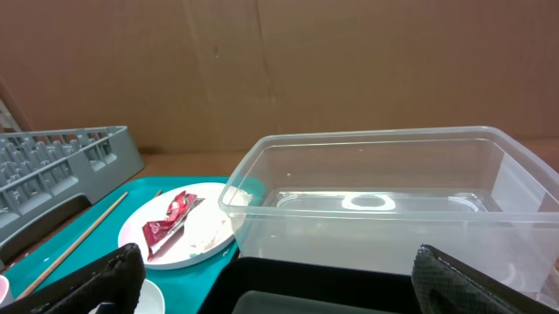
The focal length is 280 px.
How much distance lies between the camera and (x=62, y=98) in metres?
0.748

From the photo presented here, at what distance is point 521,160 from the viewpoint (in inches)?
11.42

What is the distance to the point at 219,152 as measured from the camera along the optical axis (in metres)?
0.690

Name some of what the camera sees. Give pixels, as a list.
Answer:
- clear tub [383, 201]

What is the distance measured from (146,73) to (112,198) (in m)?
0.294

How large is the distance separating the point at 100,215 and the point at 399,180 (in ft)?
1.638

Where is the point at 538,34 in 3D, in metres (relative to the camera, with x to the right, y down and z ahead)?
(0.413, -0.192, 0.444)

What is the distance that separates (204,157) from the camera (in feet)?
2.216

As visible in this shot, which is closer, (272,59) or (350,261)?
(350,261)

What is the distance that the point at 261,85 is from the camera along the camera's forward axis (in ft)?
1.944

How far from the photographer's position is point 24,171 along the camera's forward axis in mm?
639

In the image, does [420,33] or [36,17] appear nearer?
[420,33]

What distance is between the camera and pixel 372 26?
49.6cm

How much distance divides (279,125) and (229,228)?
300 millimetres

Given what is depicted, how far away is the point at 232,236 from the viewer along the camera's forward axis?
1.201 ft

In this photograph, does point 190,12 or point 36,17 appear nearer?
point 190,12

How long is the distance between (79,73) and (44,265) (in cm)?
49.3

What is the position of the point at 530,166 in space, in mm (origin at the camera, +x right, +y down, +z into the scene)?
(250, 10, 276)
